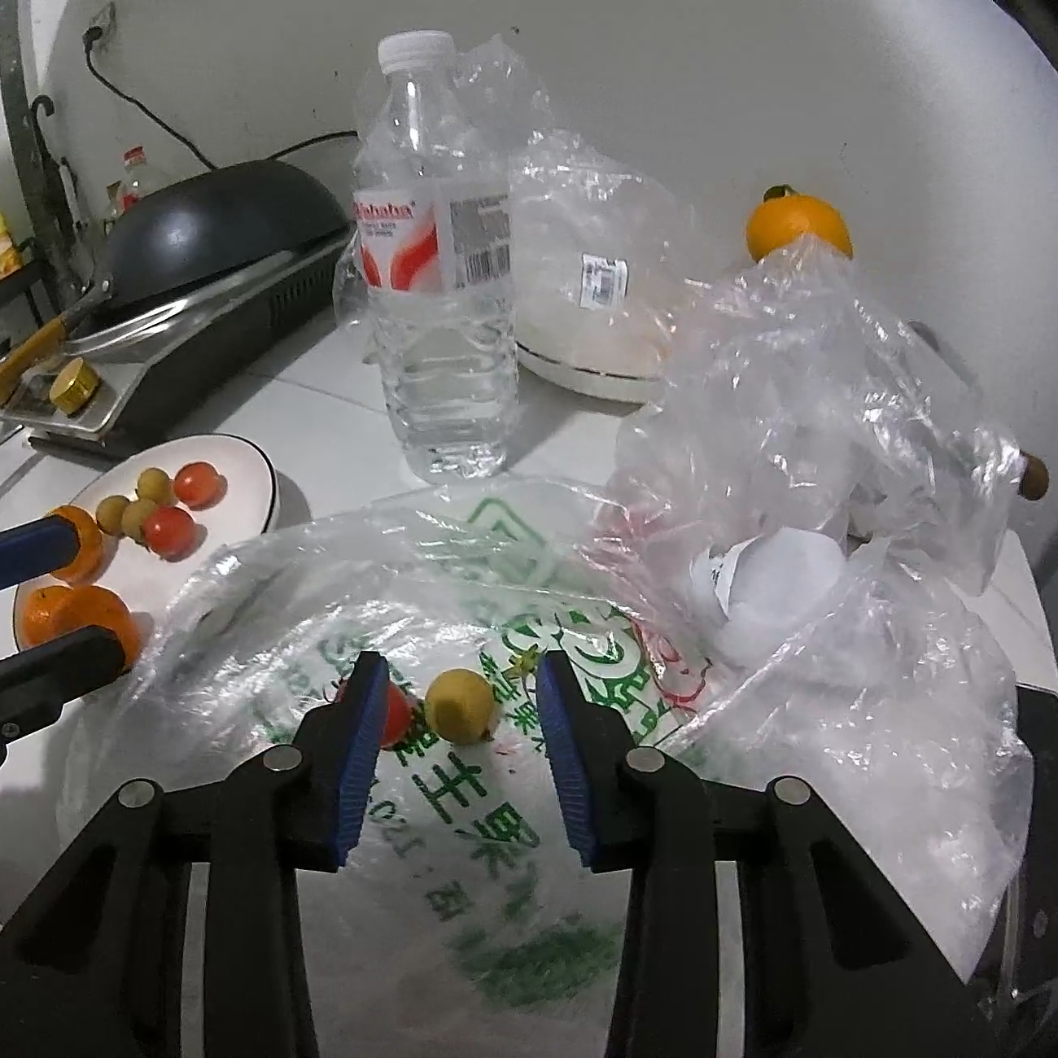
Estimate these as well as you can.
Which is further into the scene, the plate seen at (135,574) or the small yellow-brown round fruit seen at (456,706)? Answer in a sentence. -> Given the plate seen at (135,574) and the small yellow-brown round fruit seen at (456,706), the farther one from the lens is the plate.
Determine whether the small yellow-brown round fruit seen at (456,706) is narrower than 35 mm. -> Yes.
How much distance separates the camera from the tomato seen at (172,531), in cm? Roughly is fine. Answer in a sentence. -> The distance from the camera to the tomato seen at (172,531) is 23 cm.
